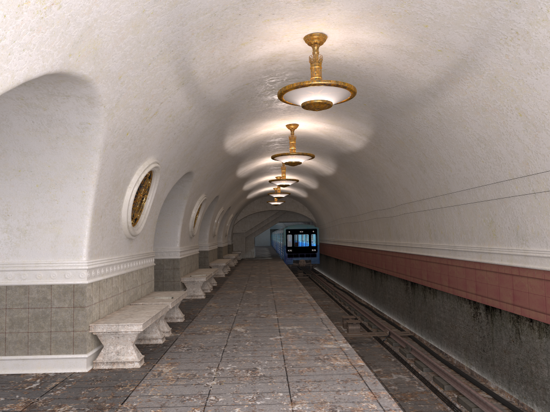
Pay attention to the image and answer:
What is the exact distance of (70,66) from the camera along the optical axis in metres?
3.74

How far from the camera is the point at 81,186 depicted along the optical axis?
5.32 metres

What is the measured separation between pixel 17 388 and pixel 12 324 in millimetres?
835

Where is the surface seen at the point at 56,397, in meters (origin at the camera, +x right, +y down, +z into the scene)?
(-2.04, 1.79, 4.45)

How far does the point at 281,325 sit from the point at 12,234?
4258mm

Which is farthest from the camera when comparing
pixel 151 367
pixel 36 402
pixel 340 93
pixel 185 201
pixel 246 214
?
pixel 246 214

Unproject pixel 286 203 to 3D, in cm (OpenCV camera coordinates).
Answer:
(70, -15, 3012)

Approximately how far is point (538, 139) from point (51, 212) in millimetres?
5669

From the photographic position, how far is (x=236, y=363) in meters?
5.53

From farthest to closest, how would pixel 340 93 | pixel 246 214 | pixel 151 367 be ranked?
pixel 246 214
pixel 340 93
pixel 151 367

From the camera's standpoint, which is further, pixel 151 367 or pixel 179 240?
pixel 179 240

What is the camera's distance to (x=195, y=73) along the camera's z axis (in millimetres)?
5922

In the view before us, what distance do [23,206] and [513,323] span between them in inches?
268

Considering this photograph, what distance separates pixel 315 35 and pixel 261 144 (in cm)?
666

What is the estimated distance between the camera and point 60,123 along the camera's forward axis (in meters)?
4.82

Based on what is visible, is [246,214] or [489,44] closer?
[489,44]

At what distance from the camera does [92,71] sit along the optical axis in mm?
4069

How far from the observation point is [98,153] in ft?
16.8

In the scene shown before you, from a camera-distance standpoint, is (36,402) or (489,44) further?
(489,44)

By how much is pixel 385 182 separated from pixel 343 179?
3768 millimetres

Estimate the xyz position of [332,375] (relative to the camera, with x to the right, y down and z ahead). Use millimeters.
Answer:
(603, 1775, 4974)

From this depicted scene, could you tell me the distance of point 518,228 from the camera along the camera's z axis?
21.7 ft

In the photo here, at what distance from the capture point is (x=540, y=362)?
252 inches
